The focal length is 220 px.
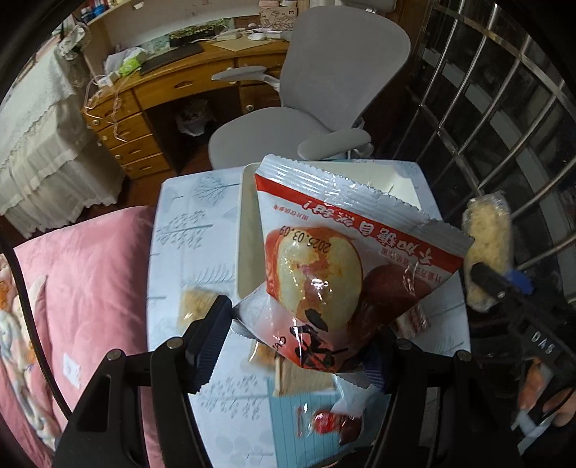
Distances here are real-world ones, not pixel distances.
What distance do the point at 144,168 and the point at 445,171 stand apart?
152.6cm

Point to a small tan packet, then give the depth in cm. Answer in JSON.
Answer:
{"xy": [193, 306], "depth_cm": 33.1}

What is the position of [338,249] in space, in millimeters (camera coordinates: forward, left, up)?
(76, -18, -2)

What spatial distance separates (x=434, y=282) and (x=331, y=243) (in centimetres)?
4.5

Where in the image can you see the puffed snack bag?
[488,248]

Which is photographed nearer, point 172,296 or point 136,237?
point 172,296

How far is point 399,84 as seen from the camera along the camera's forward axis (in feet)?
1.879

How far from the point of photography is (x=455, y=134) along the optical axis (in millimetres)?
445

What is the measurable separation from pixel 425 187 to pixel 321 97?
0.461 meters

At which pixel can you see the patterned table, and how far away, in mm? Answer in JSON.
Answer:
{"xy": [187, 230], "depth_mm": 423}

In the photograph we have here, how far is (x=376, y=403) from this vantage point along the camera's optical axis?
29.9 centimetres

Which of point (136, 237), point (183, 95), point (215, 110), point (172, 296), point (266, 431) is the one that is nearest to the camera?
point (266, 431)

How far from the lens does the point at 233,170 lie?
18.88 inches

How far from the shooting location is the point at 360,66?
473 mm

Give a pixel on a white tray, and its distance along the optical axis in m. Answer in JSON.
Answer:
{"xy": [248, 230], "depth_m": 0.370}

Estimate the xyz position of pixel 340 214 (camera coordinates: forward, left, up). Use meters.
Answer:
(0.077, -0.019, 0.010)

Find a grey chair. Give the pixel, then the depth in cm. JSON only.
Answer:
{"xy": [324, 108], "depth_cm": 66.0}

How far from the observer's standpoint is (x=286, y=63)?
658 mm

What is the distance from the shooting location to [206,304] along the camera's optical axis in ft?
1.109

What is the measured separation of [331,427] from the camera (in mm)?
262

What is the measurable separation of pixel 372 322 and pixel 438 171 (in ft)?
2.340

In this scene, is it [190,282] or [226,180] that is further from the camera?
[226,180]

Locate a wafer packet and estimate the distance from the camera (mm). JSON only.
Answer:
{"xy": [299, 378], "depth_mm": 271}
